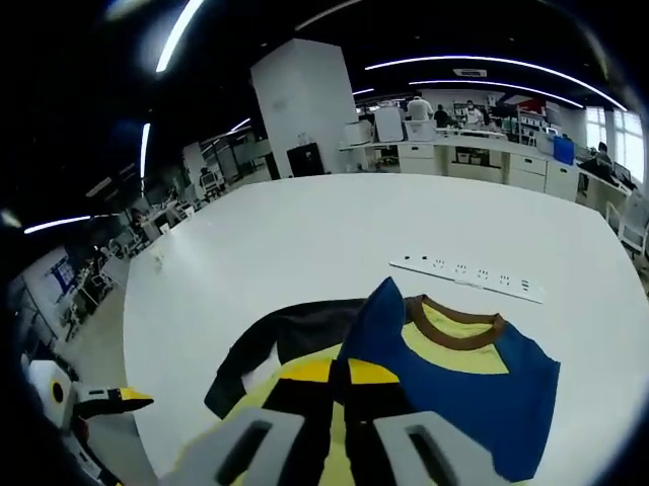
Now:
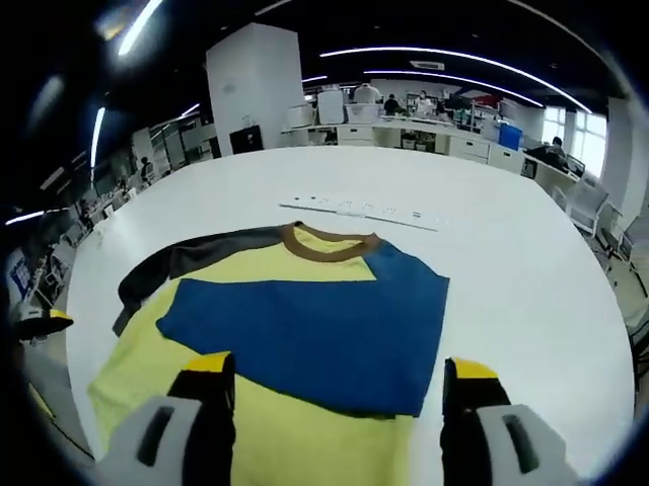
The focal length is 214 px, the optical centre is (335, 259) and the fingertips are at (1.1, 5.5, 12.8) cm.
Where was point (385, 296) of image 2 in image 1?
[515, 390]
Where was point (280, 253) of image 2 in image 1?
[412, 335]
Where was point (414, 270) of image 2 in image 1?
[533, 357]
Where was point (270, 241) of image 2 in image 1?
[398, 319]
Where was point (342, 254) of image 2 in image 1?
[475, 341]
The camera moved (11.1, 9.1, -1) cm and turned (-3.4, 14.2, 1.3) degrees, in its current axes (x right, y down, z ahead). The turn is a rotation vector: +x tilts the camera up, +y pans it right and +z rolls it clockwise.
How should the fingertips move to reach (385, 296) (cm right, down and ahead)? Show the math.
In image 1: (515, 390)
Lens distortion: too large to triangulate
Estimated depth ~ 20.6 cm
Right of the camera ~ 5.0 cm
Down from the camera ~ 3.6 cm
From the fingertips = (right, down, depth) - fingertips = (5.0, 3.6, 20.6) - (1.1, 5.5, 12.8) = (3.9, -1.9, 7.8) cm
Between the fingers? no
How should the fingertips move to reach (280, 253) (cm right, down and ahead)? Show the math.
In image 1: (412, 335)
Lens distortion: too large to triangulate
Estimated depth ~ 27.6 cm
Right of the camera = (x - centre x) * depth / focal length = (280 - 335) * 27.6 / 214 = -7.1 cm
Down from the camera = (y - centre y) * depth / focal length = (253 - 259) * 27.6 / 214 = -0.8 cm
From the fingertips = (right, down, depth) - fingertips = (-7.1, -0.8, 27.6) - (1.1, 5.5, 12.8) = (-8.2, -6.3, 14.8) cm
Between the fingers? no
